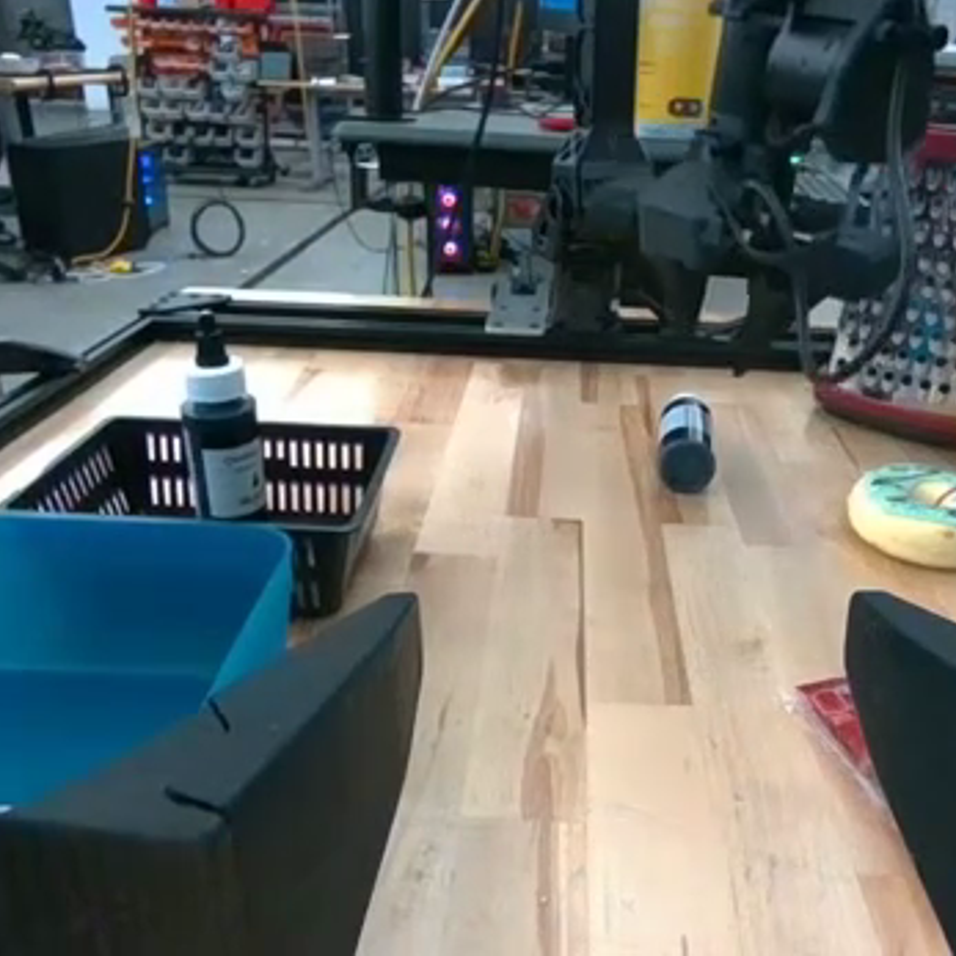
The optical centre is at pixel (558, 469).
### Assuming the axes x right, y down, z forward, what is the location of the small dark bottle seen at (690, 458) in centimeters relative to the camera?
(7.9, -0.7, 53.5)

